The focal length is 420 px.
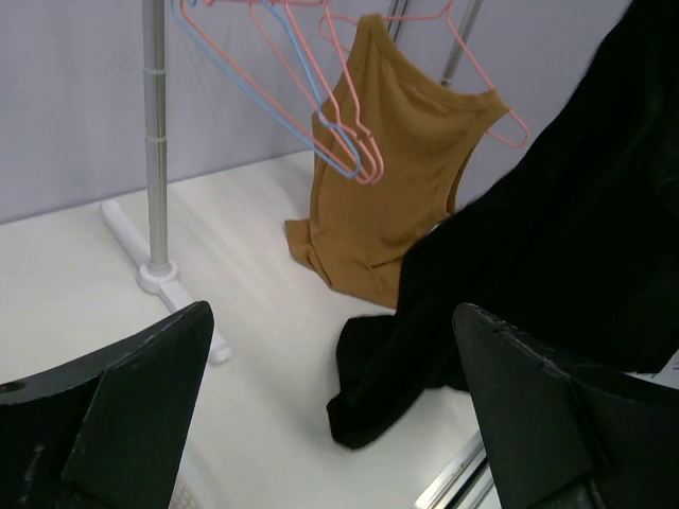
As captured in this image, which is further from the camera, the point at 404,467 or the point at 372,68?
the point at 372,68

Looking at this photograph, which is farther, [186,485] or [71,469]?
[186,485]

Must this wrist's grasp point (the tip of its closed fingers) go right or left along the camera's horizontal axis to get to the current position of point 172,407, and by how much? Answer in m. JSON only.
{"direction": "left", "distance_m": 0.044}

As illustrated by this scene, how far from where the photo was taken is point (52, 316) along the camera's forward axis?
0.56 meters

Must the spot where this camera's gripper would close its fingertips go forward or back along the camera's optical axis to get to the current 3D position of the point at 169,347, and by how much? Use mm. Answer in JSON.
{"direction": "back", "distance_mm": 40}

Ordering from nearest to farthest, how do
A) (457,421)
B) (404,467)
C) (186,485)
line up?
(186,485) < (404,467) < (457,421)

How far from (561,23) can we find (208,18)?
603 mm

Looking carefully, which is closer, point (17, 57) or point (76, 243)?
point (17, 57)

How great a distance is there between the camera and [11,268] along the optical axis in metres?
0.60

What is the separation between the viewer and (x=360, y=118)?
2.356 feet

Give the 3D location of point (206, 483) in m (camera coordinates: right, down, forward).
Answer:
(-0.155, 0.258, 0.471)

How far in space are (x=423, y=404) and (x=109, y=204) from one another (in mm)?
618

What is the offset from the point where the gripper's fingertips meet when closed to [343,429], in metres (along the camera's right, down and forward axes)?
(0.004, 0.186, 0.343)

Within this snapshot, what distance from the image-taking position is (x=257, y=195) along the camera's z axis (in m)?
0.86

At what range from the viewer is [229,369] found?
577 millimetres

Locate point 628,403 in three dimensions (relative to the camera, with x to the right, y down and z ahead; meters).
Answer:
(0.043, 0.022, 0.061)

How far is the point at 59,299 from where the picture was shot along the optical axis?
1.923 feet

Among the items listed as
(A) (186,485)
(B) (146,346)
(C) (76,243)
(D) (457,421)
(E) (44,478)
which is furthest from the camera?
(C) (76,243)

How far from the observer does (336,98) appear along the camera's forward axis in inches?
28.43

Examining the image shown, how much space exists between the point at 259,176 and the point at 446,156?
42.3 centimetres

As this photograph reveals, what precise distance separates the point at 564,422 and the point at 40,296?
68.9 cm

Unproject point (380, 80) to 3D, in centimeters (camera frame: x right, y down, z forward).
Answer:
(6.5, -29.4, 67.9)

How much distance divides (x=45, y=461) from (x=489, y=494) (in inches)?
23.89

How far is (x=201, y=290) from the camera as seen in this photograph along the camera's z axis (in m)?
0.66

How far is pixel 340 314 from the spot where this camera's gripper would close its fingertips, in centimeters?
55.1

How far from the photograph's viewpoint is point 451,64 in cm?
69.7

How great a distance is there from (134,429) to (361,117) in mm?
691
